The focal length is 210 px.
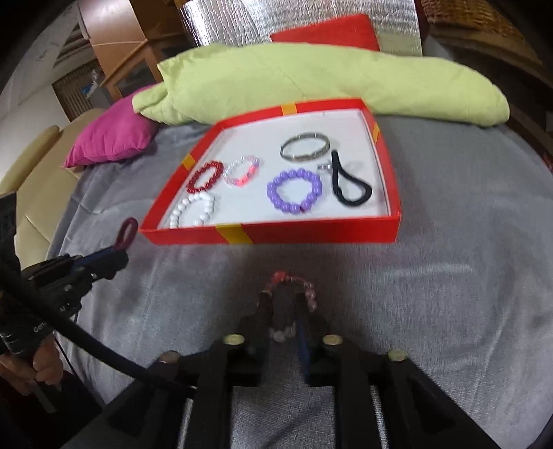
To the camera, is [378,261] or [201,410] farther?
[378,261]

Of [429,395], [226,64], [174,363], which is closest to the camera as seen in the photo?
[429,395]

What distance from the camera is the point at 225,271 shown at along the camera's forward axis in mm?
176

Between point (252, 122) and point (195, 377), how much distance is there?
388mm

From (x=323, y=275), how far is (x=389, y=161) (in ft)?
0.369

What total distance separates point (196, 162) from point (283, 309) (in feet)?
0.907

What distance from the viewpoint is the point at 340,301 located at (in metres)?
0.135

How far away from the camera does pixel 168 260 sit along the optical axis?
20.6 cm

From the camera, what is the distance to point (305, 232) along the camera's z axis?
0.511 feet

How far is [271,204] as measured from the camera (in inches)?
7.96

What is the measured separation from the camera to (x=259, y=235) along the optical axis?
17.0 centimetres

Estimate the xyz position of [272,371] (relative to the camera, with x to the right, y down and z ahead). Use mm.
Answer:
(-5, 83, 120)

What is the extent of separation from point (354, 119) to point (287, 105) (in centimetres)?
11.5

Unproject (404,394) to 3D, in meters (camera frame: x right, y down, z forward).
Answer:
(0.039, 0.047, 0.045)

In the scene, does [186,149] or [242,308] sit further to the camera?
[186,149]

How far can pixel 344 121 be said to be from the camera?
0.274 meters

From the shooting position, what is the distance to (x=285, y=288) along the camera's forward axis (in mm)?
151
